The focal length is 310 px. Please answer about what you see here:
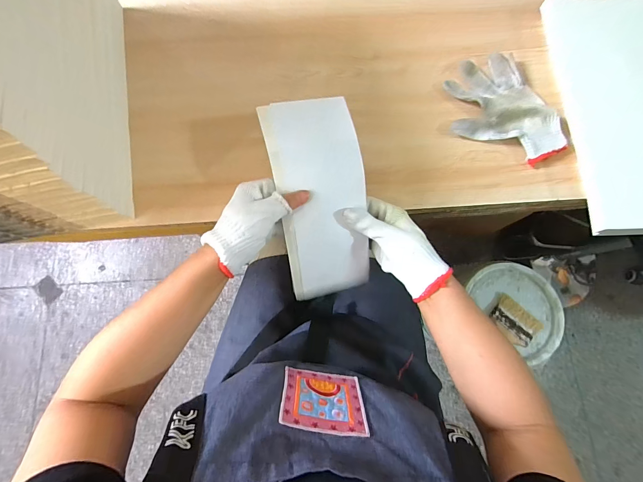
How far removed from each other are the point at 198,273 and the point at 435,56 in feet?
1.592

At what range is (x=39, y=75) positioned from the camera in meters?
0.318

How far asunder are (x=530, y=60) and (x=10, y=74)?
0.654 metres

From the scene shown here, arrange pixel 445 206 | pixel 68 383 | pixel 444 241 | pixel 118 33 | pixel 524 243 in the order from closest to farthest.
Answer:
pixel 68 383, pixel 445 206, pixel 118 33, pixel 524 243, pixel 444 241

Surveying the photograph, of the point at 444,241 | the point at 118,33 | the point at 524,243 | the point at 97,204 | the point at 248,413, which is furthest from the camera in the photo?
the point at 444,241

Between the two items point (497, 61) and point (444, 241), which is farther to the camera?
point (444, 241)

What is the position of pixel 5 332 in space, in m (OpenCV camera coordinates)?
(-1.164, 0.338, 1.144)

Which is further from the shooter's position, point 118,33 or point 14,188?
point 118,33

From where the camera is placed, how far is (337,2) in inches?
20.51

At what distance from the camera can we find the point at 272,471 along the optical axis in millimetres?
221

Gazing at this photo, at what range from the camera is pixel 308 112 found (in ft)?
1.208

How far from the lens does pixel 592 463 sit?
1.084 meters

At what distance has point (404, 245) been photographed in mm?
369

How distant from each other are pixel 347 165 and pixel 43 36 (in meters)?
0.359

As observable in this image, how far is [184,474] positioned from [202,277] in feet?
0.551

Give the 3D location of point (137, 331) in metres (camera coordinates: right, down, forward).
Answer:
(-0.183, 0.090, 0.309)

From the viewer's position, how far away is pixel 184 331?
34.6cm

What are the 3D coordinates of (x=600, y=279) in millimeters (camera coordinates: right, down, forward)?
(1151, 159, 1278)

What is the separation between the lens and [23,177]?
0.288 meters

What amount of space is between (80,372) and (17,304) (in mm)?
1257

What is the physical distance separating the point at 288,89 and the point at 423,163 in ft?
0.778

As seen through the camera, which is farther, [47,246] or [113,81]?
[47,246]

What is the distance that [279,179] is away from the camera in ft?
1.184
